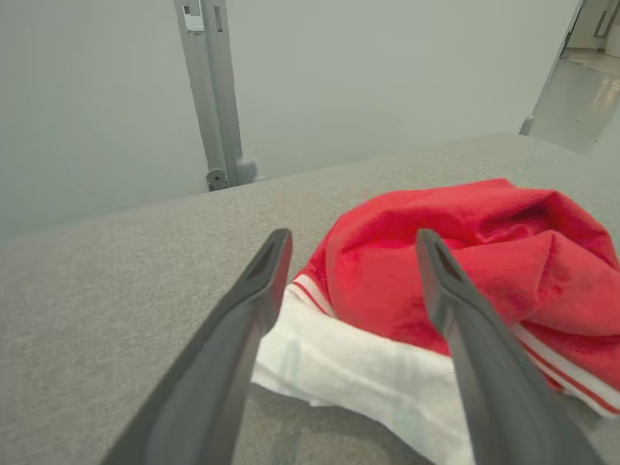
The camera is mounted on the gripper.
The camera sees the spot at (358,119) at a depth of 704 millimetres.
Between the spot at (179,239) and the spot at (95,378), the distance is 123 millimetres.
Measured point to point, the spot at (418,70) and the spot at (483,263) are 686 millimetres apart.
